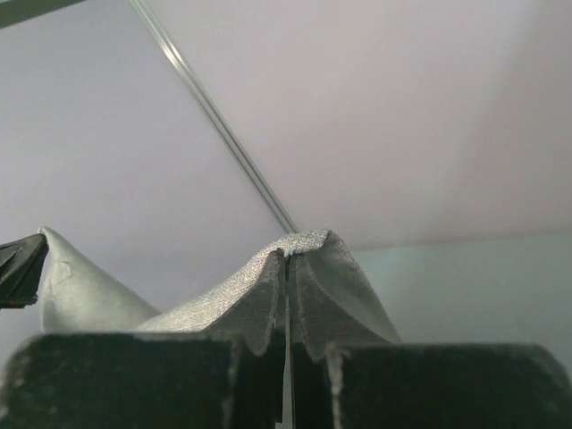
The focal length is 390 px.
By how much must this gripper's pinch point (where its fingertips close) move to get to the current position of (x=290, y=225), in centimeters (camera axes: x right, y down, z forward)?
(1.6, 2.0, 111.8)

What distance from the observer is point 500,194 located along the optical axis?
0.812 meters

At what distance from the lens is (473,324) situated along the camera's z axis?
0.707 metres

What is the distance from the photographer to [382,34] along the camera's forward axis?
2.448 feet

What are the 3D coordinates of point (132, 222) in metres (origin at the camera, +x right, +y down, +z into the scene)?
(-0.379, 0.019, 0.960)

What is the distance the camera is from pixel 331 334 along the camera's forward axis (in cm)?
7.3

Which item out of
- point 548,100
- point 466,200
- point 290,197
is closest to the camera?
point 548,100

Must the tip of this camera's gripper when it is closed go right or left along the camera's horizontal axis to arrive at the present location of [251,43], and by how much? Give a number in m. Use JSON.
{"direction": "left", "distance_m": 0.082}

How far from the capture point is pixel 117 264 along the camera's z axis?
921mm

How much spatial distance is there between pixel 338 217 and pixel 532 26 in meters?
0.655

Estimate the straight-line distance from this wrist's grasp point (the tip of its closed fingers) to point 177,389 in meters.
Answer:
0.119

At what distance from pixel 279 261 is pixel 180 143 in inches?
39.77

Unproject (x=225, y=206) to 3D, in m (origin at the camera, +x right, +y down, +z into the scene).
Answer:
(-0.178, -0.025, 1.148)

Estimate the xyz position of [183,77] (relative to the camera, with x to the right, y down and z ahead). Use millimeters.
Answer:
(-286, -385, 1083)

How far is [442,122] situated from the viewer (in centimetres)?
79.0

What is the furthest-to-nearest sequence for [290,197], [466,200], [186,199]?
[290,197] → [186,199] → [466,200]

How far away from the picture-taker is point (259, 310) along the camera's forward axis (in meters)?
0.088

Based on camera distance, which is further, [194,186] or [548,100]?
[194,186]

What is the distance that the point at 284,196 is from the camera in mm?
1206

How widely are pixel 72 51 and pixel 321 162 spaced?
65.9cm

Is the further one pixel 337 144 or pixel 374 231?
pixel 374 231

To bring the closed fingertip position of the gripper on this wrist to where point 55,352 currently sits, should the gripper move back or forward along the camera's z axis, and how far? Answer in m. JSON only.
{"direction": "back", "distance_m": 0.117}

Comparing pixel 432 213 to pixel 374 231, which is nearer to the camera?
pixel 432 213

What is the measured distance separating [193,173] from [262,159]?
0.683 ft

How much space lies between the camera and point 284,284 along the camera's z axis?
0.109 m

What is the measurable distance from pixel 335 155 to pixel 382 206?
0.595 feet

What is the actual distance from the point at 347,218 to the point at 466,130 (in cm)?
42.9
